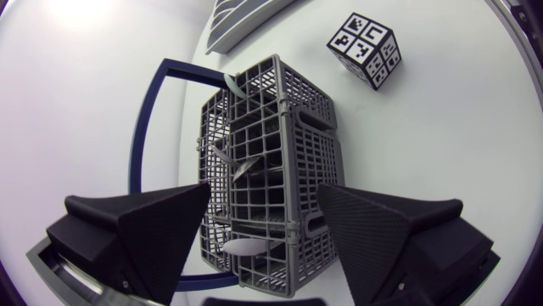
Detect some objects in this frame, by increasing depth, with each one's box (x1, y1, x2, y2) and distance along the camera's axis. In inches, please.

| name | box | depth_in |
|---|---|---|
| black and white marker cube | [327, 13, 401, 90] | 6.4 |
| gray plastic cutlery basket | [198, 55, 344, 297] | 6.4 |

